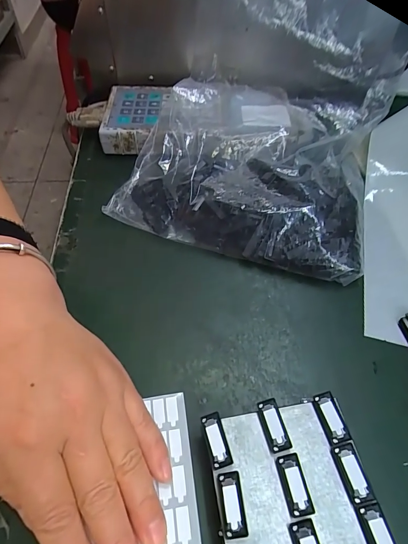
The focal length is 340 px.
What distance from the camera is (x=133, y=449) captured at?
17.7 cm

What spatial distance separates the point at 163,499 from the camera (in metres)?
0.185

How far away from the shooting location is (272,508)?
16.9cm

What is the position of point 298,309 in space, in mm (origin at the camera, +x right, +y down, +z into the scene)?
(71, 28, 256)

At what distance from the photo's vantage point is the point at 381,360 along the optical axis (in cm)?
23.3

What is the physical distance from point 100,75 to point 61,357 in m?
0.373

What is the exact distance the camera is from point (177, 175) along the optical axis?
31.2 centimetres

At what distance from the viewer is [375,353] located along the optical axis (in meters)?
0.235

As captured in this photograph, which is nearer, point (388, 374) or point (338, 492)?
point (338, 492)

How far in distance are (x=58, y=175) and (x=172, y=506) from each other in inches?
63.88

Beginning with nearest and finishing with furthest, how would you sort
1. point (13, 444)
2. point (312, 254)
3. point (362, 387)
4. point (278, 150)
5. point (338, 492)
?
point (13, 444)
point (338, 492)
point (362, 387)
point (312, 254)
point (278, 150)

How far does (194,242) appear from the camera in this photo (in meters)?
0.286

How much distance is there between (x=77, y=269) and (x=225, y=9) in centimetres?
30.6

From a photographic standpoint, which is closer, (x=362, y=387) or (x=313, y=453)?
(x=313, y=453)

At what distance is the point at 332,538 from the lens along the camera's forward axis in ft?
0.535

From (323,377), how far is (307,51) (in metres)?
0.310

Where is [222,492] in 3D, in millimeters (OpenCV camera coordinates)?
(9, 110, 169)

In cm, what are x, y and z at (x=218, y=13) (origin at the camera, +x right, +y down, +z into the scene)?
(1.6, -27.8, 36.3)

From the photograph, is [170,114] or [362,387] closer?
[362,387]

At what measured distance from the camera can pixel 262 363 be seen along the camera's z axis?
23.1cm

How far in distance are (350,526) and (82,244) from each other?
0.855ft

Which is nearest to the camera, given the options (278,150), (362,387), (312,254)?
(362,387)

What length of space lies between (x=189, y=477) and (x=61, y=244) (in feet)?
0.667
